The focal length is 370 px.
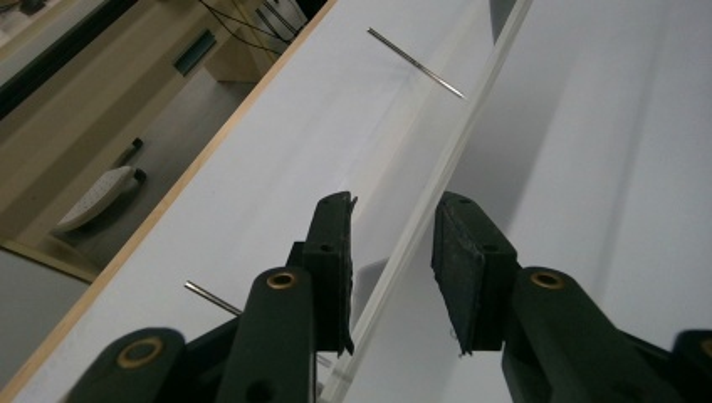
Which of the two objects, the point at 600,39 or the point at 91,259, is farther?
the point at 91,259

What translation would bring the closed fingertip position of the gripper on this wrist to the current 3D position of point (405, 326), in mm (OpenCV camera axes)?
(24, 79, 138)

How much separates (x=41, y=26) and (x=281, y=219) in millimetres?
1183

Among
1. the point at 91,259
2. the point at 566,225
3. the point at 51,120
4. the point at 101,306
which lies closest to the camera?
the point at 566,225

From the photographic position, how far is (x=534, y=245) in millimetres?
247

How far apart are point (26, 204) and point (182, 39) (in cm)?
76.1

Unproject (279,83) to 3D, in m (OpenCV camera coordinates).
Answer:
(-0.109, -0.169, 0.518)

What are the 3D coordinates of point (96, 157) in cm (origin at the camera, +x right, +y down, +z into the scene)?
(-89.0, -15.3, 123.8)

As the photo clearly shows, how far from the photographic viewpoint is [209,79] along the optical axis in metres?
2.110

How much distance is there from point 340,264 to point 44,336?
158.8 centimetres

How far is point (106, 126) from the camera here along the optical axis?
124.0 centimetres

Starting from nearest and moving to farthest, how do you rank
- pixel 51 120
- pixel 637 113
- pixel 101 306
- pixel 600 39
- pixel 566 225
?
1. pixel 566 225
2. pixel 637 113
3. pixel 600 39
4. pixel 101 306
5. pixel 51 120

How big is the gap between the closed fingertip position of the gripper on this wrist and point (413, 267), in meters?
0.170

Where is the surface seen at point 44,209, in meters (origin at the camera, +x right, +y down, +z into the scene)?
(-1.000, 0.023, 1.159)

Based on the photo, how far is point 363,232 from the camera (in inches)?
12.22

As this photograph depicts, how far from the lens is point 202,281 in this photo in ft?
1.164

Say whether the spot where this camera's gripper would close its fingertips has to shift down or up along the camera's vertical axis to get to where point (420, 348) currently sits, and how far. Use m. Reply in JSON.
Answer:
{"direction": "down", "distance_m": 0.089}

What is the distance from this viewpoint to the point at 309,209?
352mm

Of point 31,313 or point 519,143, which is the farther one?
point 31,313

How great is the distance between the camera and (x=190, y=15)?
1372 mm

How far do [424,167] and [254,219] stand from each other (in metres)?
0.180

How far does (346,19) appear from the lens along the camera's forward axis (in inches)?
21.58

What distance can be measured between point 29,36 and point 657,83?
4.651ft

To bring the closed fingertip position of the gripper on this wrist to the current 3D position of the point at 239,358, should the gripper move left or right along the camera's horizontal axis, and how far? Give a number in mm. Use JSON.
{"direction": "left", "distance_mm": 26}

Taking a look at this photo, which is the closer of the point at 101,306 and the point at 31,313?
the point at 101,306

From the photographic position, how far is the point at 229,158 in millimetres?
457
